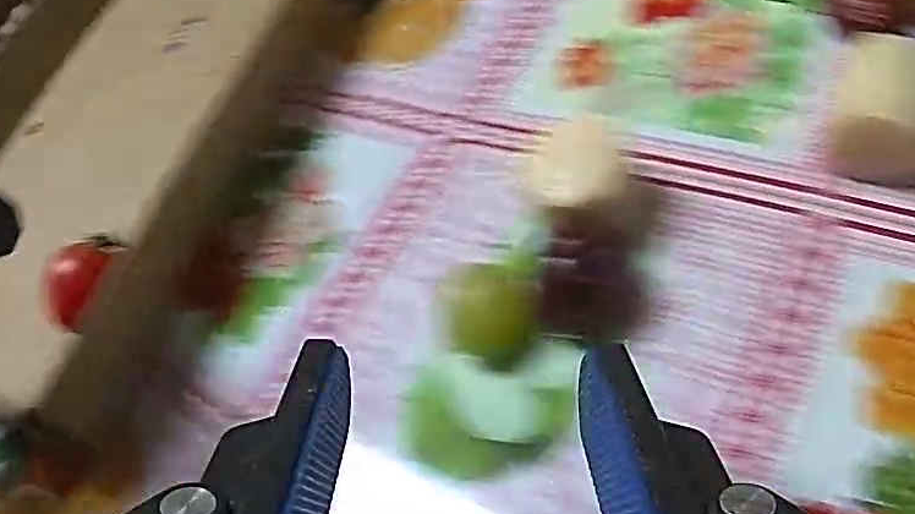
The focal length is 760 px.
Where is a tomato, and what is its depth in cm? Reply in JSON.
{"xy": [78, 267], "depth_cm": 22.7}
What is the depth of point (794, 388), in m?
0.16
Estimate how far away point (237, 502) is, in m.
0.08
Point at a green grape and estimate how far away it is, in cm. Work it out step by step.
Pixel: (486, 306)
Edges: (489, 264), (489, 365)
Size in pixels = 365 - 264 = 101 px
True size ~ 2.6 cm
Distance from the camera = focal length * true size / size in pixels = 760 * 2.6 / 101 = 19.6 cm
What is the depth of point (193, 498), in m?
0.08
